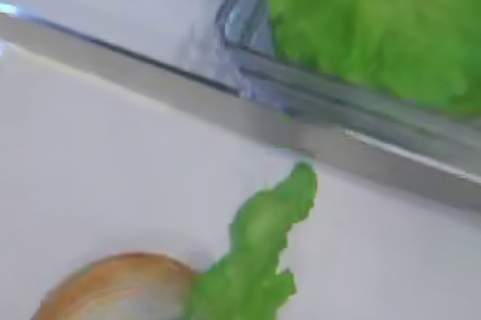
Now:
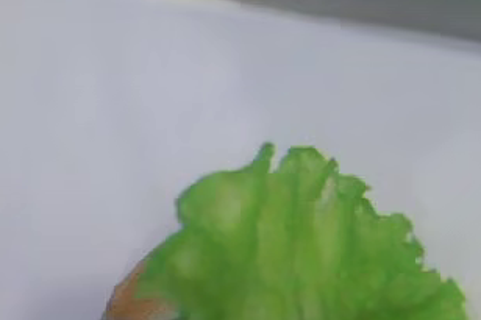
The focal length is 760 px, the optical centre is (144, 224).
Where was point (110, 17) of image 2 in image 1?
[70, 97]
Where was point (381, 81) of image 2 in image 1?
[253, 179]
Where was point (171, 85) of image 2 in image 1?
[108, 154]
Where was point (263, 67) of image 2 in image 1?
[176, 155]
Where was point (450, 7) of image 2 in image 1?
[301, 139]
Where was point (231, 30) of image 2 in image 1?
[158, 124]
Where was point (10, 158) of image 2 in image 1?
out of view
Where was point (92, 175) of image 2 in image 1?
[39, 210]
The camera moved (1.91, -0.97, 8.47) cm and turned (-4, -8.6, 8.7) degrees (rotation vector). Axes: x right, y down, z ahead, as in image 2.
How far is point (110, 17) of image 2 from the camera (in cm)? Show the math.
Match in image 1: (70, 97)
Lens distortion: small
Without the rotation = (70, 97) rotated by (4, 8.6, -8.7) degrees = (161, 47)
Parallax in x = 161 - 110 = 51 px
Pixels from centre = 161 - 144 = 17 px
Depth = (focal length × move right - pixels from centre × move ahead) / parallax = (760 × 1.91 - 17 × 8.47) / 51 = (1451.6 - 143.99) / 51 = 1307.61 / 51 = 25.6 cm
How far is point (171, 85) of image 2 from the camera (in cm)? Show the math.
Match in image 1: (108, 154)
Lens distortion: small
Without the rotation = (108, 154) rotated by (4, 8.6, -8.7) degrees = (208, 97)
Parallax in x = 208 - 171 = 37 px
Pixels from centre = 208 - 144 = 64 px
Depth = (focal length × move right - pixels from centre × move ahead) / parallax = (760 × 1.91 - 64 × 8.47) / 37 = (1451.6 - 542.08) / 37 = 909.52 / 37 = 24.6 cm
